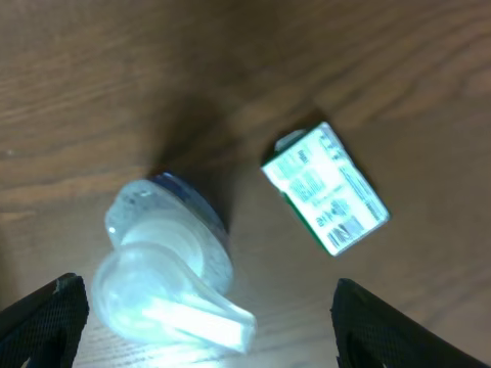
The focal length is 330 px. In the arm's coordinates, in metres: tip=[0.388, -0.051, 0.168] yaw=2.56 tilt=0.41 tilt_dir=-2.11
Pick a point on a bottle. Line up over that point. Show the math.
Bottle: pixel (163, 277)
Spot straight below the gripper: (205, 282)
Gap right in the picture ≈ -0.014 m
Gap up in the picture ≈ 0.003 m
Picture right, in the arm's axes = (cos(yaw), sin(yaw)) = (cos(2.56), sin(2.56)) = (-0.836, 0.549)
Picture up, in the arm's axes = (-sin(yaw), cos(yaw)) = (-0.549, -0.836)
Move = gap right · picture right + gap up · picture up = -0.014 · (-0.836, 0.549) + 0.003 · (-0.549, -0.836) = (0.010, -0.010) m
Goal = tip + move = (0.388, -0.051) + (0.010, -0.010) = (0.398, -0.061) m
Distance to move = √(0.010² + (-0.010)²) = 0.014 m
Lined up before moving (within 0.02 m)? 0.014 < 0.02, so yes
